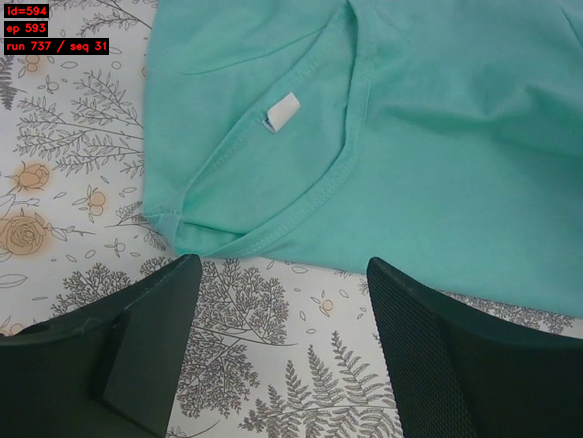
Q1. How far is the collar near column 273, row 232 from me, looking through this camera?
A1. 25.2 cm.

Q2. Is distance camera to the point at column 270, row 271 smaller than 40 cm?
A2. Yes.

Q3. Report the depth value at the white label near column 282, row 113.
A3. 26.3 cm.

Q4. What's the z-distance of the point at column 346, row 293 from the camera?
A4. 25.6 cm.

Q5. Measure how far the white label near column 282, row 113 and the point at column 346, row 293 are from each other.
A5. 13.8 cm.

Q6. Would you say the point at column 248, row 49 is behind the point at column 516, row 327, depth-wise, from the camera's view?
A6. Yes.

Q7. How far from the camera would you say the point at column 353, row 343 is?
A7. 25.2 cm.

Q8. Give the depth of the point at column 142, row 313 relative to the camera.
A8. 9.1 cm.

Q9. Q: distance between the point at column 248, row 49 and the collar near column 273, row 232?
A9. 13.8 cm.

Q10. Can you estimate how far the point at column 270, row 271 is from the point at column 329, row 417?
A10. 10.8 cm.

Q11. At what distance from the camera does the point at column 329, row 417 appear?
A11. 24.4 cm.

